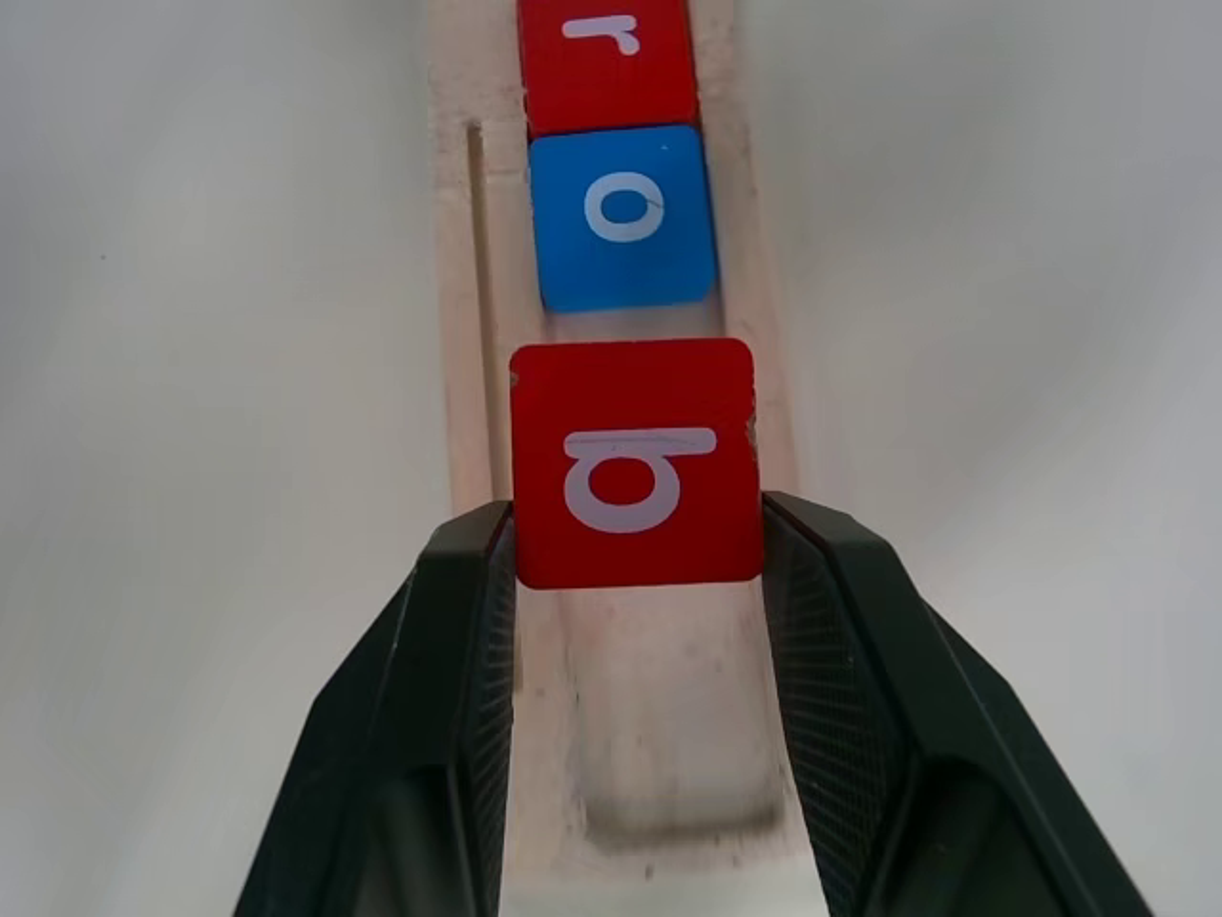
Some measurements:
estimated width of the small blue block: 0.03 m
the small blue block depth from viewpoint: 0.13 m
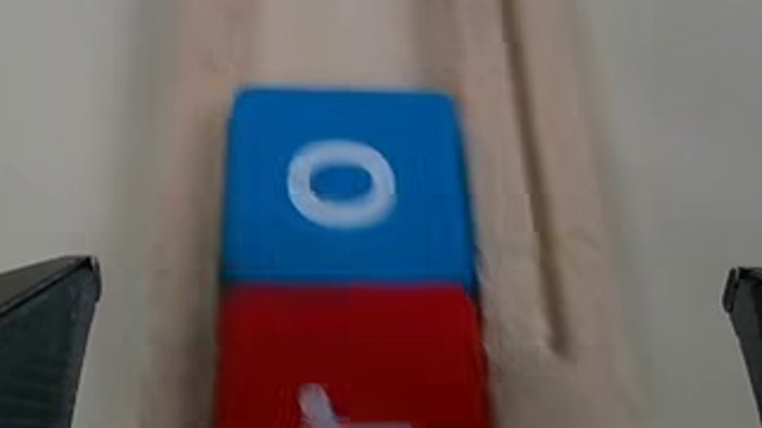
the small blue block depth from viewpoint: 0.12 m
